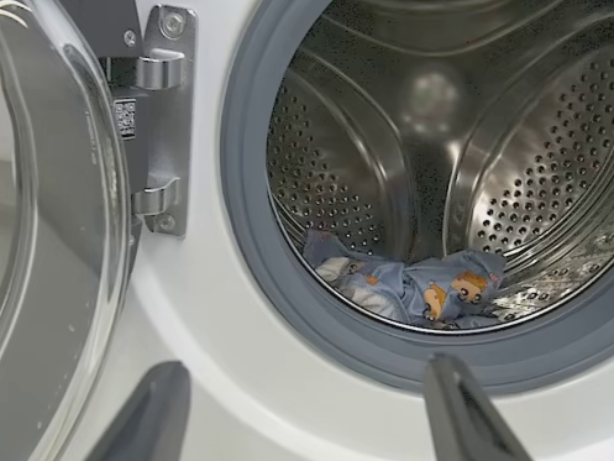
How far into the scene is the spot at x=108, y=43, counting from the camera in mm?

269 millimetres

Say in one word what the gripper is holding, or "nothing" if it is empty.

Nothing

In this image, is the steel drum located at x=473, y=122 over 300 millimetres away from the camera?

Yes

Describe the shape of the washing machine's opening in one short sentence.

The opening is round.

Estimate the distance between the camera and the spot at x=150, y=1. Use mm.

307 millimetres

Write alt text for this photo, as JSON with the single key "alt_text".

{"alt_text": "An open front-loading washing machine with a blue cartoon-print cloth lying in its metal drum, seen from a gripper's camera."}

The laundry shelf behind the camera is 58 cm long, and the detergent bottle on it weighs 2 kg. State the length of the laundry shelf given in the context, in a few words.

58 cm long

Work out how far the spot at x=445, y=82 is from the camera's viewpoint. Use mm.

567 millimetres

